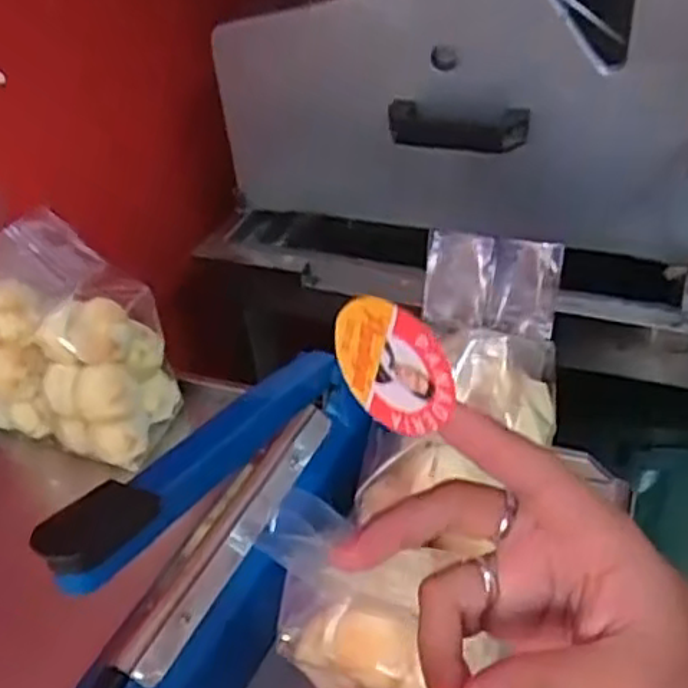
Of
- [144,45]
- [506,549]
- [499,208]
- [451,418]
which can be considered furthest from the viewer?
[144,45]

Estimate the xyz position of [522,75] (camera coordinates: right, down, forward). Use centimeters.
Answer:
(15.5, -23.3, 77.3)

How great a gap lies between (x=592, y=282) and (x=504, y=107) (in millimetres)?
191

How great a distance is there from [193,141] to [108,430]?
0.497m

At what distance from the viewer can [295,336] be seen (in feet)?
3.338

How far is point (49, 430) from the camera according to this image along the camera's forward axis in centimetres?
76.7

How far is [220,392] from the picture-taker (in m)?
0.807

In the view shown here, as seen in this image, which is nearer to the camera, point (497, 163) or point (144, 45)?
point (497, 163)

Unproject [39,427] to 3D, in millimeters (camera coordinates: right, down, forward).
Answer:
(-278, 76, 768)

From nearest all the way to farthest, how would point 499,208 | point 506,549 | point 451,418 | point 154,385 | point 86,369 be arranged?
point 451,418 → point 506,549 → point 86,369 → point 154,385 → point 499,208

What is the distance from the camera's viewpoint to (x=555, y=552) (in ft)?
0.900

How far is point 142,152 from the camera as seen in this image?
3.954 ft

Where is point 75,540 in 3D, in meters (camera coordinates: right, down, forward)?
(-0.138, 0.101, 0.429)

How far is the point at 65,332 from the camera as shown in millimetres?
683

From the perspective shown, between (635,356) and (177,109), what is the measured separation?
675 millimetres

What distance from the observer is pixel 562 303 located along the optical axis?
2.660ft

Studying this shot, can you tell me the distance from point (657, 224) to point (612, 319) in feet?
0.383

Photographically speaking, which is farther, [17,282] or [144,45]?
[144,45]

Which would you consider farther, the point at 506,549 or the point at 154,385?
the point at 154,385

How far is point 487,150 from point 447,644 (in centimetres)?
61.0

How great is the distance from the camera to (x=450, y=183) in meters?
0.878

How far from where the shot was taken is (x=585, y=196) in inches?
34.85

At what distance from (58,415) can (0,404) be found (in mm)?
71
